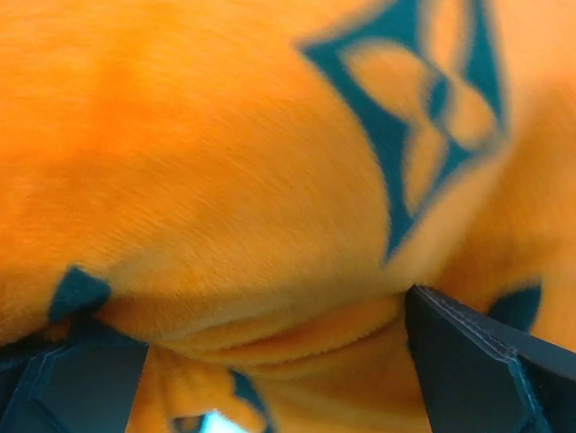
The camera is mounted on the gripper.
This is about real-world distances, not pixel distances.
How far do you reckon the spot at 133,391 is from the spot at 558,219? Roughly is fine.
133mm
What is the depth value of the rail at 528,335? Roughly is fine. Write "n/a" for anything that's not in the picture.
n/a
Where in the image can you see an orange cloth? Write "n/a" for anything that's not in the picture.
199,132
